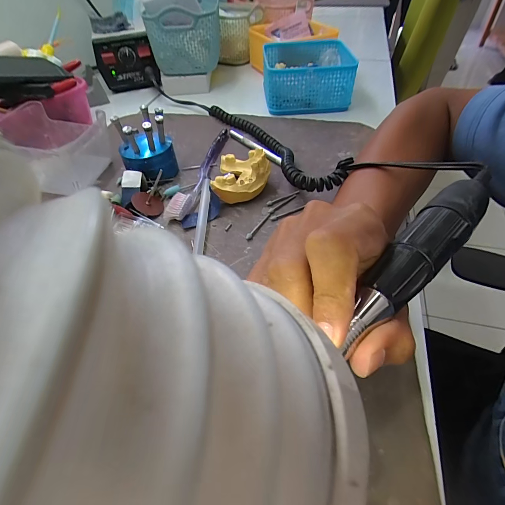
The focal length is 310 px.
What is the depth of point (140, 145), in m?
0.317
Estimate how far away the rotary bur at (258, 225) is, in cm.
30.0
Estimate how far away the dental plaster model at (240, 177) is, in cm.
33.1
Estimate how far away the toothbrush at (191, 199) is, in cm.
36.3
